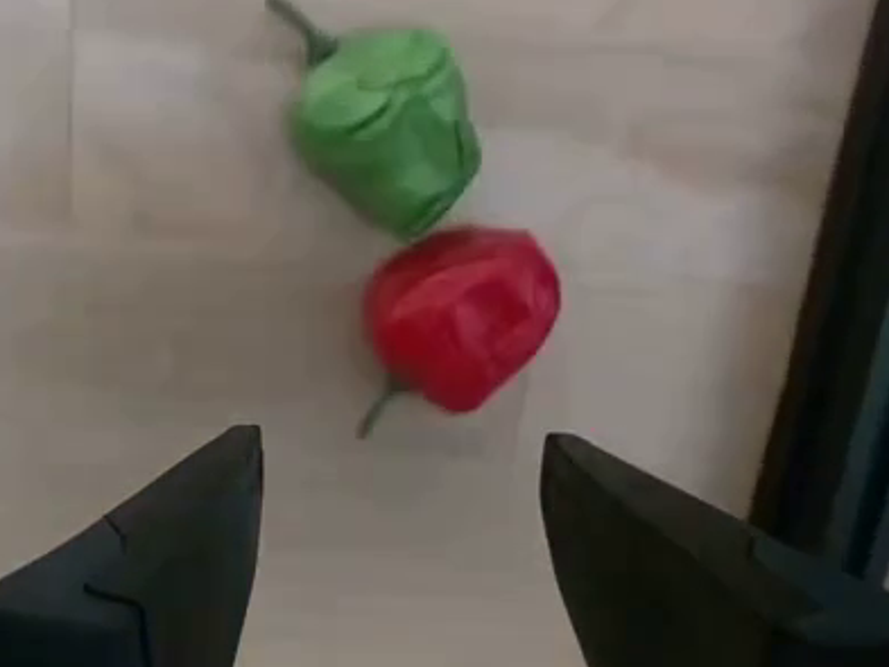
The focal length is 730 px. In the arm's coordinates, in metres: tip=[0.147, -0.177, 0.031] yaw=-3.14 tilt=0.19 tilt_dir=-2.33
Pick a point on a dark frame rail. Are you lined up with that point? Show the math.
Dark frame rail: at (881, 261)
Where the gripper would land: (370, 382)
Gap right in the image: about 0.102 m
Gap up in the image: about 0.024 m
Image right, in the arm's axes = (cos(yaw), sin(yaw)) = (cos(-3.14), sin(-3.14)) = (-1.000, -0.002)
Image up, in the arm's axes = (-sin(yaw), cos(yaw)) = (0.002, -1.000)
Move = gap right * image right + gap up * image up = 0.102 * (-1.000, -0.002) + 0.024 * (0.002, -1.000) = (-0.102, -0.024) m
Goal = tip + move = (0.147, -0.177) + (-0.102, -0.024) = (0.045, -0.201) m
Distance to move = sqrt((-0.102)^2 + (-0.024)^2) = 0.105 m
Lined up (within 0.02 m)? 0.105 >= 0.02, so no
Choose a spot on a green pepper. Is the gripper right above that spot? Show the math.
Green pepper: at (390, 125)
Where the gripper would land: (370, 382)
Gap right in the image: about -0.001 m
Gap up in the image: about 0.048 m
Image right, in the arm's axes = (cos(yaw), sin(yaw)) = (cos(-3.14), sin(-3.14)) = (-1.000, -0.002)
Image up, in the arm's axes = (-sin(yaw), cos(yaw)) = (0.002, -1.000)
Move = gap right * image right + gap up * image up = -0.001 * (-1.000, -0.002) + 0.048 * (0.002, -1.000) = (0.001, -0.048) m
Goal = tip + move = (0.147, -0.177) + (0.001, -0.048) = (0.148, -0.225) m
Distance to move = sqrt(0.001^2 + (-0.048)^2) = 0.048 m
Lined up (within 0.02 m)? 0.048 >= 0.02, so no
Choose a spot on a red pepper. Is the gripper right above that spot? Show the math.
Red pepper: at (462, 317)
Where the gripper would land: (370, 382)
Gap right in the image: about 0.012 m
Gap up in the image: about 0.017 m
Image right, in the arm's axes = (cos(yaw), sin(yaw)) = (cos(-3.14), sin(-3.14)) = (-1.000, -0.002)
Image up, in the arm's axes = (-sin(yaw), cos(yaw)) = (0.002, -1.000)
Move = gap right * image right + gap up * image up = 0.012 * (-1.000, -0.002) + 0.017 * (0.002, -1.000) = (-0.012, -0.017) m
Goal = tip + move = (0.147, -0.177) + (-0.012, -0.017) = (0.135, -0.194) m
Distance to move = sqrt((-0.012)^2 + (-0.017)^2) = 0.021 m
Lined up (within 0.02 m)? 0.021 >= 0.02, so no
